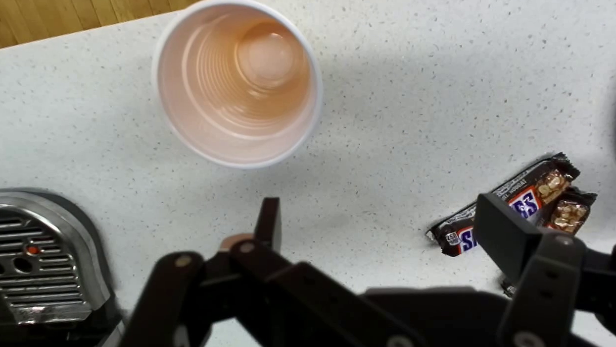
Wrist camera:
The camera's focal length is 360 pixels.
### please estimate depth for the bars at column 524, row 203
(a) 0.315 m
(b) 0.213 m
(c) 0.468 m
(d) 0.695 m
a

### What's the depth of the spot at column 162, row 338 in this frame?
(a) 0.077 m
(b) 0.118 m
a

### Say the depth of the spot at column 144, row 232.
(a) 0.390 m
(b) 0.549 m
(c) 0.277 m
a

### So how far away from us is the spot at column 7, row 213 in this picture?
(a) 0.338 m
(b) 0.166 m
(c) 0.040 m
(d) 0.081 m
a

